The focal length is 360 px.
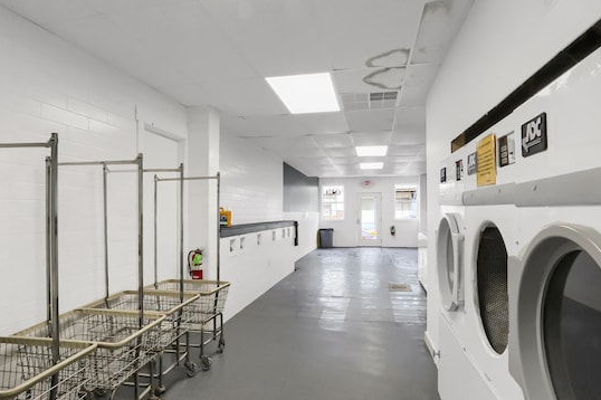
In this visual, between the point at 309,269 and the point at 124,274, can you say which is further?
the point at 309,269

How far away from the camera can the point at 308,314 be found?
15.6 ft

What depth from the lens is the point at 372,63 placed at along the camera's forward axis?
114 inches

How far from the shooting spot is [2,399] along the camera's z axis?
146 centimetres

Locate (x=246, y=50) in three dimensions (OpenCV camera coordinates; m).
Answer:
(-0.40, -1.10, 2.65)

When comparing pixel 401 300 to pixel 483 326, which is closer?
pixel 483 326

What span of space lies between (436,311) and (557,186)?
2548 millimetres

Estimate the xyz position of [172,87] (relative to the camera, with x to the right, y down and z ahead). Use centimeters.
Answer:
(-123, -108, 344)

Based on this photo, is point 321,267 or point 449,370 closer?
point 449,370

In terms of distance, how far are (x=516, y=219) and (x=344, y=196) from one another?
11.5 metres

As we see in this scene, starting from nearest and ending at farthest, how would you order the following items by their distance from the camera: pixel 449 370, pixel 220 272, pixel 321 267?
pixel 449 370 → pixel 220 272 → pixel 321 267

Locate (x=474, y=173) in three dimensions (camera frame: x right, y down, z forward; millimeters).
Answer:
(829, -127, 1767)

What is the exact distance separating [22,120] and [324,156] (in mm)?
6018

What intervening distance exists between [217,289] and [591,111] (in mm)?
2961

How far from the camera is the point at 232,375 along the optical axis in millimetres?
3038

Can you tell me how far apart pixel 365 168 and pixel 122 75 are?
746 centimetres

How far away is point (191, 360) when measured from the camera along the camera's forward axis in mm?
3376

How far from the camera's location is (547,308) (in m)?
1.10

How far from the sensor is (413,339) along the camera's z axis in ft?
12.8

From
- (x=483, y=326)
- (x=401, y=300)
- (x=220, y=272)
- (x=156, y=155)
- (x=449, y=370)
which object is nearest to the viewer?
(x=483, y=326)

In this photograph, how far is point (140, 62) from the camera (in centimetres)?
283

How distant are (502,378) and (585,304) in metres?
0.55

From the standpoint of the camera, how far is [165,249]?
12.3 ft
